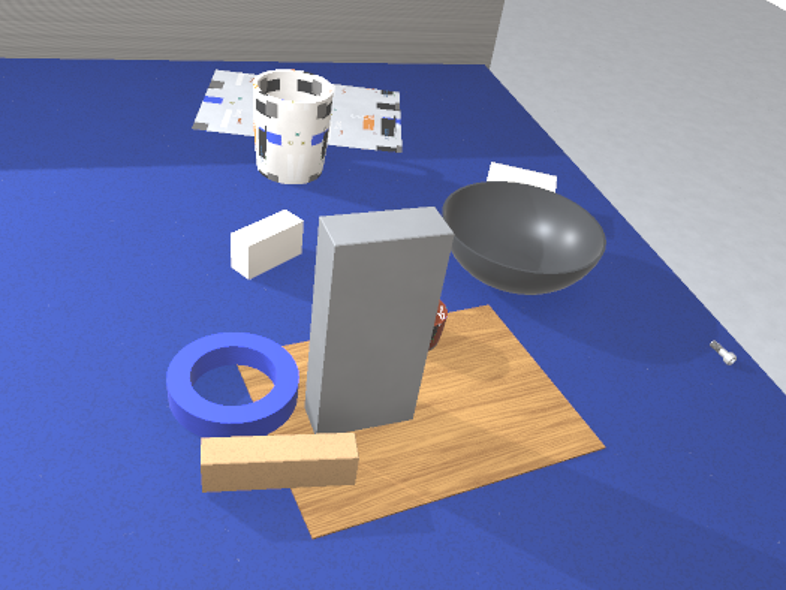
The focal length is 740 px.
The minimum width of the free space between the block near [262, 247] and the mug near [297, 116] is 12.7 cm.
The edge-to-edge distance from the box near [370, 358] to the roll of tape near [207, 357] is 0.8 cm.
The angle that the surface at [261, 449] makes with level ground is 0°.
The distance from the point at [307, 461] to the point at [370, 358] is 9.7 cm.
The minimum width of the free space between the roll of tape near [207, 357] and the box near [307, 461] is 2.5 cm.
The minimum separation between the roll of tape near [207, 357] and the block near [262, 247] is 11.6 cm.
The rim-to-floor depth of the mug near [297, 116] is 10.7 cm.
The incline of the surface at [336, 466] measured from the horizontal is 89°.
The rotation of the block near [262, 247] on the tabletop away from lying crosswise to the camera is 49°.
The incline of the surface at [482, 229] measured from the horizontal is 40°.
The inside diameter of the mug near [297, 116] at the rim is 8.9 cm.
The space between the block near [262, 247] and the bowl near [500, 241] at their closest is 15.4 cm.
